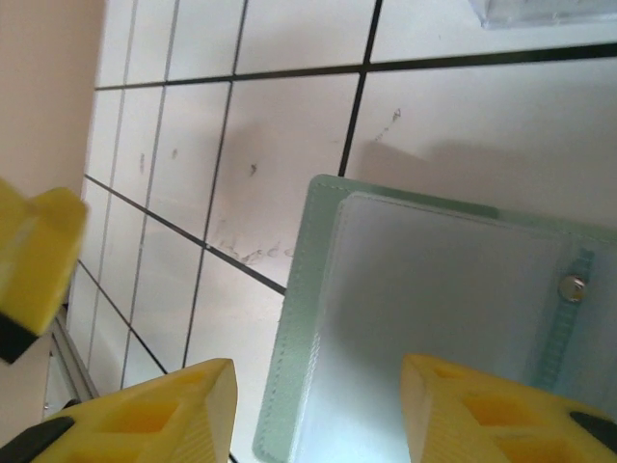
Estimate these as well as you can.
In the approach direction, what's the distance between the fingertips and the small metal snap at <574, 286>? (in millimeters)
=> 11 mm
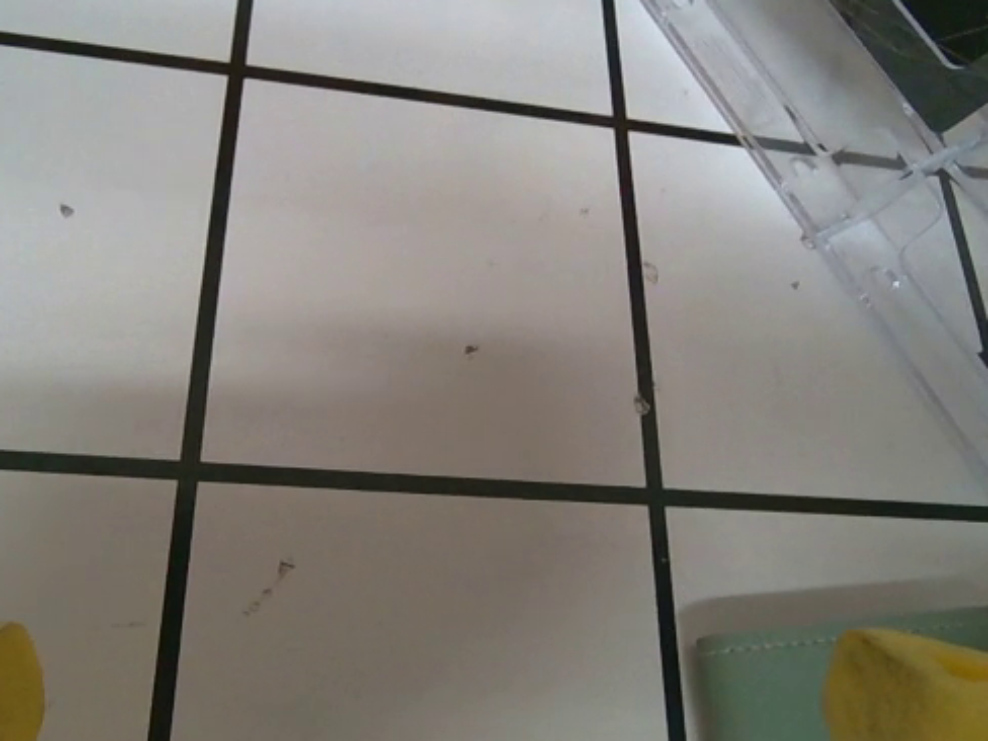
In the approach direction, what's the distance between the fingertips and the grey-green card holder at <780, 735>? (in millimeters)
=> 43 mm
